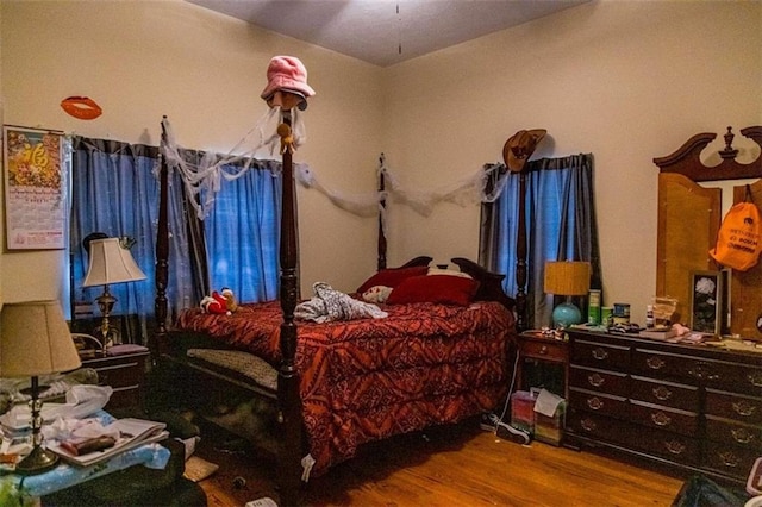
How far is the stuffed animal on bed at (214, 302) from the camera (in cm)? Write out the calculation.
Edge pixels: (200, 302), (230, 302)
Physical size ≈ 19.2 cm
Size in the image = 230 - 200 = 30 px
Focal length ≈ 530 px
Depth = focal length · physical size / size in the image = 530 · 19.2 / 30 = 339.2 cm
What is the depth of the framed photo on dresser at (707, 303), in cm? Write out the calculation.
Edge pixels: (707, 272), (706, 333)
Physical size ≈ 36.3 cm
Size in the image = √((707 - 706)² + (333 - 272)²) = 61 px
Depth = focal length · physical size / size in the image = 530 · 36.3 / 61 = 315.4 cm
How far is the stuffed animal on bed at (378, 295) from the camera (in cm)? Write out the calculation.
Edge pixels: (361, 294), (388, 297)
Physical size ≈ 22.1 cm
Size in the image = √((388 - 361)² + (297 - 294)²) = 27 px
Depth = focal length · physical size / size in the image = 530 · 22.1 / 27 = 433.8 cm
